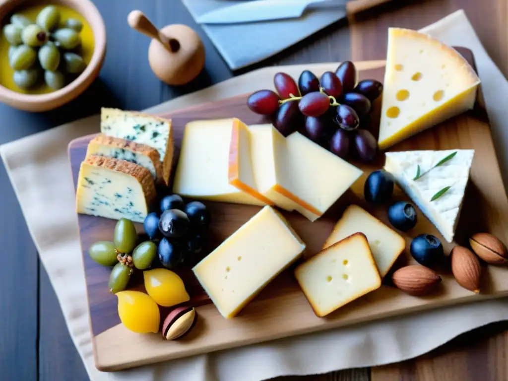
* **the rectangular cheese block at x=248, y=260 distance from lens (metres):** 0.493
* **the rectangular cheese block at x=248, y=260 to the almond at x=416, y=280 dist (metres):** 0.109
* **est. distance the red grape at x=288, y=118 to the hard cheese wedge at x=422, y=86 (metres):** 0.096
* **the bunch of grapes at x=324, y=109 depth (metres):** 0.504
